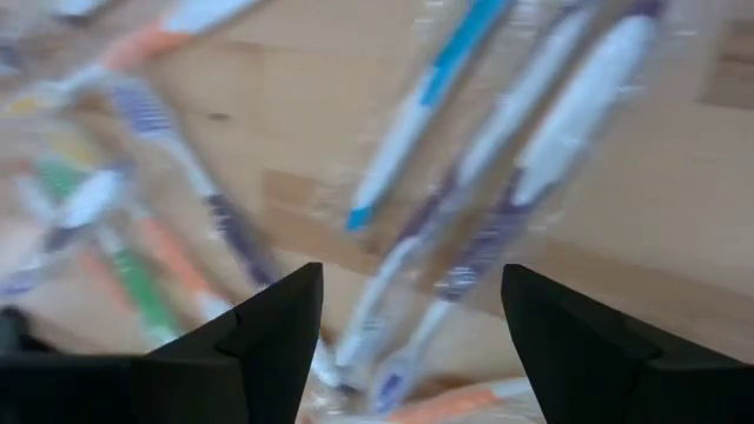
Question: After mirroring the image left-to-right, on which side of the gripper, left or right, would the orange accent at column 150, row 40 sit?
Answer: right

Question: I want a half-size crop that includes the orange accent. Which half do I discard, left or right?
Answer: right

